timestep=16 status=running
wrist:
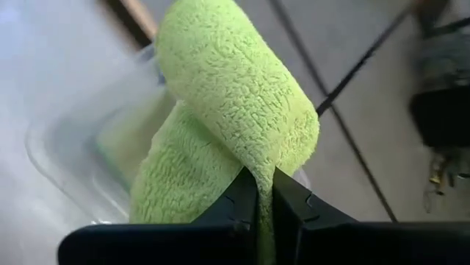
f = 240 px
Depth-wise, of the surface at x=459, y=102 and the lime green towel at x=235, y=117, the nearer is the lime green towel at x=235, y=117.
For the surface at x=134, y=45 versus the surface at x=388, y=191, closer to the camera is the surface at x=134, y=45.
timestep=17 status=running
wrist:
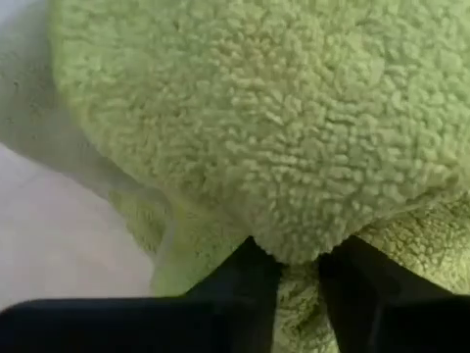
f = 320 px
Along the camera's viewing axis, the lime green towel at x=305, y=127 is 8 cm out.
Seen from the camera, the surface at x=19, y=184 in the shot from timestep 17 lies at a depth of 19 cm.
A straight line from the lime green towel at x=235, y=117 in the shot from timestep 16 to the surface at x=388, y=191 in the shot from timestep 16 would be 282 cm long.
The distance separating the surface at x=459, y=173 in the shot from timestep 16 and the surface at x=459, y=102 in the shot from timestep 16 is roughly 160 cm.
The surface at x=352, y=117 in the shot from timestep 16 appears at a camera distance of 216 cm.
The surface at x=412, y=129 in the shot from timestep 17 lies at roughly 8 cm from the camera.
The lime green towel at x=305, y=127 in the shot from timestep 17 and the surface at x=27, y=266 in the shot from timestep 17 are 20 cm apart.
